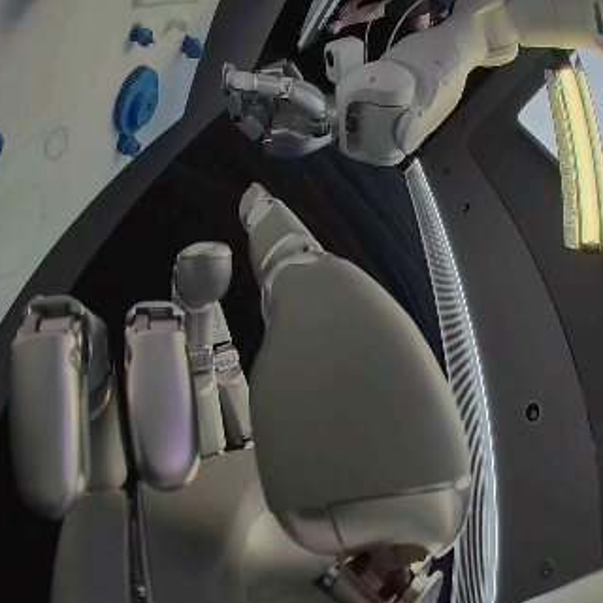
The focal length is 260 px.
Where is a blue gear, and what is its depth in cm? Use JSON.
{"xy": [136, 102], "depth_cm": 20.1}
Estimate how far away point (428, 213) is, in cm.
223.9
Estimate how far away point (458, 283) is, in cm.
161.6
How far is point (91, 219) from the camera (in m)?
0.271
